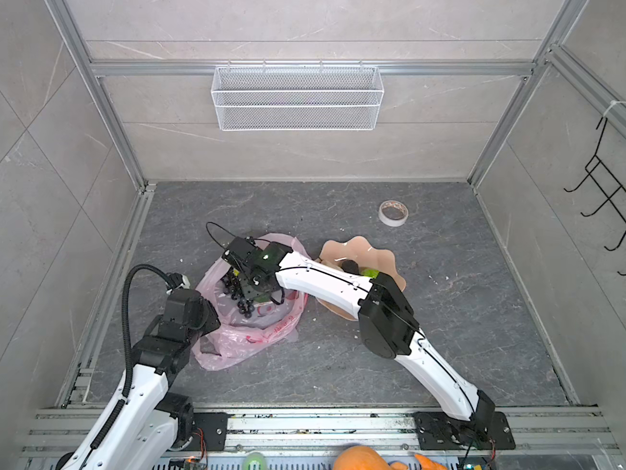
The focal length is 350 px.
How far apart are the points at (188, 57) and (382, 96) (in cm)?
51.5
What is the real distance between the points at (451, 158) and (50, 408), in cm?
133.8
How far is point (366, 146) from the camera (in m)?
1.15
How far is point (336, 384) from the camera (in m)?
0.82
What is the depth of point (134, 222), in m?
1.16
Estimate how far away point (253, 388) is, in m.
0.81
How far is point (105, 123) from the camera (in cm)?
104.0
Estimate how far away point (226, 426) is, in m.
0.77
